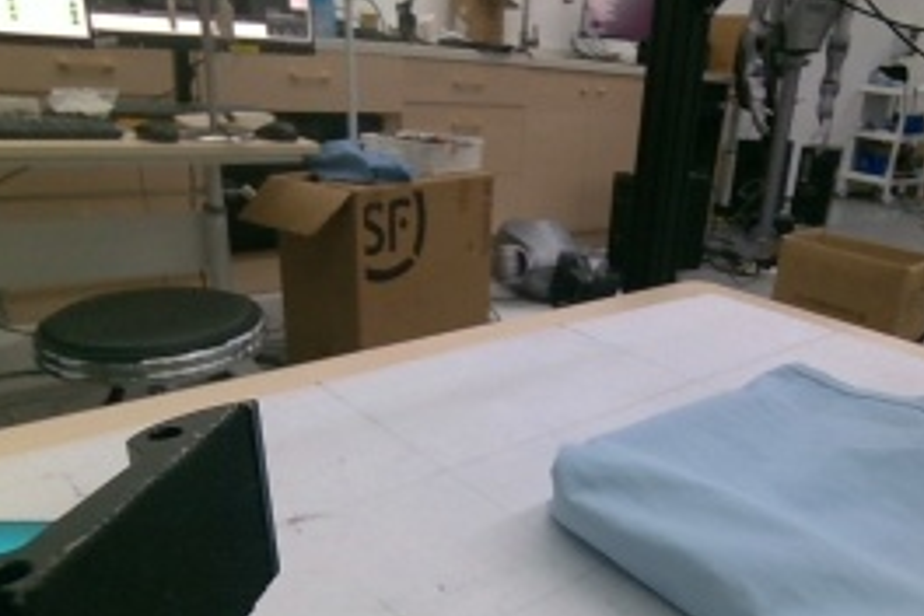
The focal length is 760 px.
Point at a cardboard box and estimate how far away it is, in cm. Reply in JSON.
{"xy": [365, 260], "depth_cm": 179.2}
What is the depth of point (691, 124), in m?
1.44
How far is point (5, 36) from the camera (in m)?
1.41
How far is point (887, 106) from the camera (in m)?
4.86
